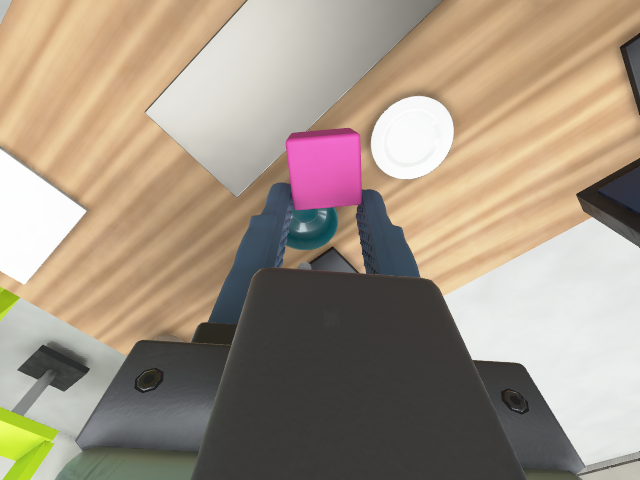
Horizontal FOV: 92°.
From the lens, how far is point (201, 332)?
74 millimetres

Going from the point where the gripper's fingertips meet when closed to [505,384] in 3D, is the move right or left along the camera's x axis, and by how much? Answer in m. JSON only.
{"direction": "right", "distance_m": 0.033}

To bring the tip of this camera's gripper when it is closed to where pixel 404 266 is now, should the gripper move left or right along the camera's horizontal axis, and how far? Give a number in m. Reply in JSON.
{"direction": "right", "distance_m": 0.026}

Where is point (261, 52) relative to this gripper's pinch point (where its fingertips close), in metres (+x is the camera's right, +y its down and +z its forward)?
(-0.064, -0.173, 0.153)

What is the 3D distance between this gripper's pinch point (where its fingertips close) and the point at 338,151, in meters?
0.03

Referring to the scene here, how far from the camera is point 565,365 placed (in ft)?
6.48

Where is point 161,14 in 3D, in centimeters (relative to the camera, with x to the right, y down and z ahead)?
(-21.7, -30.8, 42.2)

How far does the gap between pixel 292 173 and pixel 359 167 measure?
31 millimetres

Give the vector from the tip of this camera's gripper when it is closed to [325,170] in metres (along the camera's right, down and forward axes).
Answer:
(0.000, -0.011, -0.024)

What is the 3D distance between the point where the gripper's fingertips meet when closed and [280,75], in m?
0.23

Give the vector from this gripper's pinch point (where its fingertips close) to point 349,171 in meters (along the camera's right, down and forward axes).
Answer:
(0.011, -0.011, -0.023)

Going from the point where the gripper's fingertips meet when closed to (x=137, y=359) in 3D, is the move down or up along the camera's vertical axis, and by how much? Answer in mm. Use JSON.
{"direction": "down", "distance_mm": 44}

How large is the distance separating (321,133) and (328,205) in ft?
0.11

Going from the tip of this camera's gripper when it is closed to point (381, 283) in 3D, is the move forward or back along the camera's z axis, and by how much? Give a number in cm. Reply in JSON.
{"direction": "back", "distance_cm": 11.8}

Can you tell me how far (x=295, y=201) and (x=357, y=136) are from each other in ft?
0.14

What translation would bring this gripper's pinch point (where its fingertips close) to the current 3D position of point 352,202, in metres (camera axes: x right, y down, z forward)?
(0.013, 0.003, -0.017)

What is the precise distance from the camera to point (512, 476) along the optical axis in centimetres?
2.8

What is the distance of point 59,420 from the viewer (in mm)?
2419

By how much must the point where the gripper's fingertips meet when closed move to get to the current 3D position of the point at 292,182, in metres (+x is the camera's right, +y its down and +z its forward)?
(-0.016, -0.006, -0.022)

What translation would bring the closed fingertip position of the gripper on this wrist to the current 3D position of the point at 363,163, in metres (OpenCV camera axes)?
(0.072, -0.110, 0.363)
